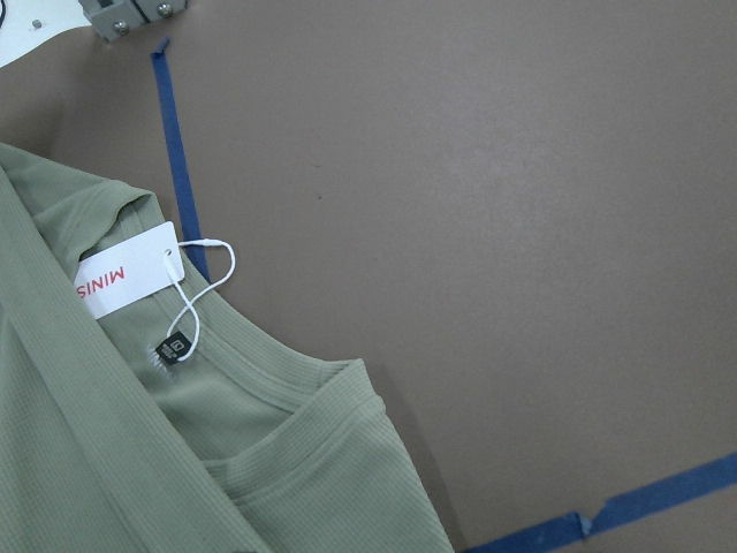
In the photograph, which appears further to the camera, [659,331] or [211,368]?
[211,368]

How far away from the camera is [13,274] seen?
30.2cm

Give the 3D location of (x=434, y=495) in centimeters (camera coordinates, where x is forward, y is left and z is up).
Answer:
(21.1, -2.6, -8.8)

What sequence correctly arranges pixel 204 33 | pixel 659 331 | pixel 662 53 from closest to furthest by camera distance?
pixel 659 331
pixel 662 53
pixel 204 33

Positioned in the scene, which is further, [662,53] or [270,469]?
[662,53]

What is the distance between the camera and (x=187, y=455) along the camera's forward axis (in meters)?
0.236

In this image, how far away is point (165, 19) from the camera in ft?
1.228

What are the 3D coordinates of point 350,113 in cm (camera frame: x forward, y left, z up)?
(30.6, 1.1, 9.3)

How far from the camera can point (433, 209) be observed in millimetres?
269

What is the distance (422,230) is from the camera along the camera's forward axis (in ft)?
0.871

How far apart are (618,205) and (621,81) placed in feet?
0.250

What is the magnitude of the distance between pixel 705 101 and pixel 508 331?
0.153 m

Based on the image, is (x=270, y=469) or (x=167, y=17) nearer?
(x=270, y=469)

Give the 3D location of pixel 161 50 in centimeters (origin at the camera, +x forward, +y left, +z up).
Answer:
(35.9, 14.0, 15.2)

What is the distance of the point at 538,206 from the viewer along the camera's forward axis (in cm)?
25.7

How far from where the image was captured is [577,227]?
9.75 inches

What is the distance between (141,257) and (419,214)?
6.02 inches

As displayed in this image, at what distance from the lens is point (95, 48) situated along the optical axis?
37.7 cm

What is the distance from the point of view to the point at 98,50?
1.234ft

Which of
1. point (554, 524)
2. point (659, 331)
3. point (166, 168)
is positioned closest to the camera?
point (554, 524)

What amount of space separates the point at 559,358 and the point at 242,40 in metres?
0.281

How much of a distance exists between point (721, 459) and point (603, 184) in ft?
0.414

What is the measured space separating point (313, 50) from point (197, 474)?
0.254m
